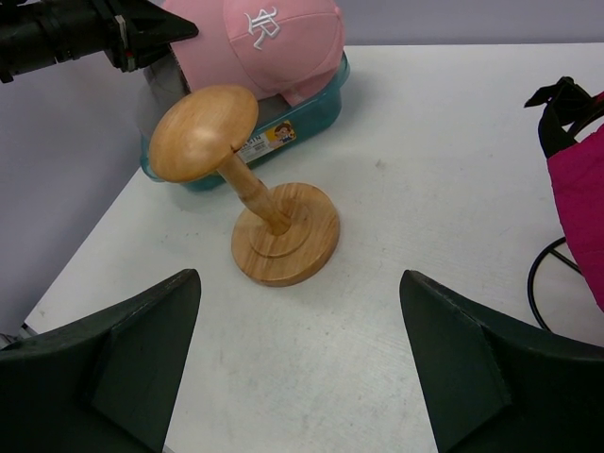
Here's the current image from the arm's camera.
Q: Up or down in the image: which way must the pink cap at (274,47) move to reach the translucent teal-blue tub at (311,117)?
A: down
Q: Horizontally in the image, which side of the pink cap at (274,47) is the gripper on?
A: right
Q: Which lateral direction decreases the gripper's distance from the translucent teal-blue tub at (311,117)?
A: right
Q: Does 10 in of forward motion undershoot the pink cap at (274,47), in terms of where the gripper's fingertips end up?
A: yes
